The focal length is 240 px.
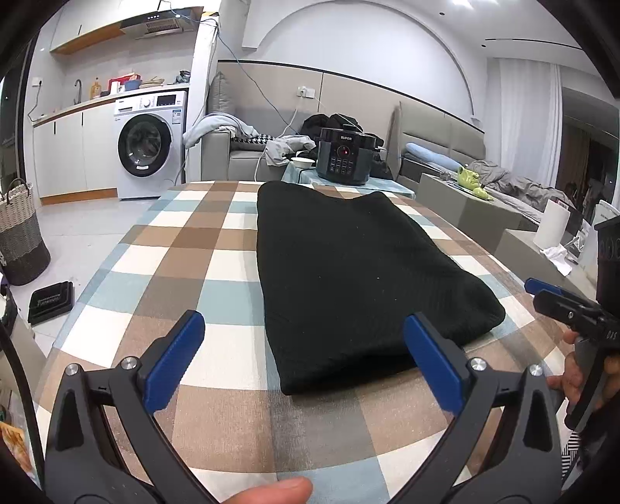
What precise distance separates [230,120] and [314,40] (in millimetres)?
1612

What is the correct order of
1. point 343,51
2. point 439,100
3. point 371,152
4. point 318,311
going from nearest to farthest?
point 318,311 → point 371,152 → point 343,51 → point 439,100

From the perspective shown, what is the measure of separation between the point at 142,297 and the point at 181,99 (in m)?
1.897

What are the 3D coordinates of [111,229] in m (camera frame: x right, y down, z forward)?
(-1.356, -0.107, 1.282)

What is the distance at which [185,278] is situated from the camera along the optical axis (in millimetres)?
263

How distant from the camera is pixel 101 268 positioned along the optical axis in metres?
0.239

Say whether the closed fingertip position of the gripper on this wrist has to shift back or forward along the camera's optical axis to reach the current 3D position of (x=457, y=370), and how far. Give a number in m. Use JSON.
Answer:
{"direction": "back", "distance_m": 0.068}

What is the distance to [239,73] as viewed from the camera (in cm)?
191.2

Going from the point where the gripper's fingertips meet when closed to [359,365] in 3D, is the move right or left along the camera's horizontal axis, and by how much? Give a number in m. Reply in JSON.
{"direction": "right", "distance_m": 0.050}

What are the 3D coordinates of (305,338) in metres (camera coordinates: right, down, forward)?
(0.002, 0.079, 0.192)

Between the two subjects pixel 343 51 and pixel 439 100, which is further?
pixel 439 100

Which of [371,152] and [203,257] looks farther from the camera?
[371,152]

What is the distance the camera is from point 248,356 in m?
0.187

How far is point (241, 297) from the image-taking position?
0.831ft

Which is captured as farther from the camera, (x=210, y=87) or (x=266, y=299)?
(x=210, y=87)

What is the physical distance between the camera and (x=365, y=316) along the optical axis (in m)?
0.221

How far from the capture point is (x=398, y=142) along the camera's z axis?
2965 mm

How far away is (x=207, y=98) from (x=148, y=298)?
81.94 inches

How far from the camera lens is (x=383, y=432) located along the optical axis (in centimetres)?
13.1

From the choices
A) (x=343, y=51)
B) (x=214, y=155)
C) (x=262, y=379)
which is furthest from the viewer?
(x=343, y=51)

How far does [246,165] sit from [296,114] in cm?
111.8

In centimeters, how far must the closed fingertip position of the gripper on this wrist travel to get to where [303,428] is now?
9.7

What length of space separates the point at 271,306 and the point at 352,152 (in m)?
1.076

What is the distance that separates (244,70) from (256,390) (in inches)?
104.43

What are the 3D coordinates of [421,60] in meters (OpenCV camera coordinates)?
(1.763, -2.761, 2.449)

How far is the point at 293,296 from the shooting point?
0.793 feet

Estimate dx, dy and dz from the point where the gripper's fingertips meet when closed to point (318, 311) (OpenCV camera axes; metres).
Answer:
(0.015, 0.030, 0.095)
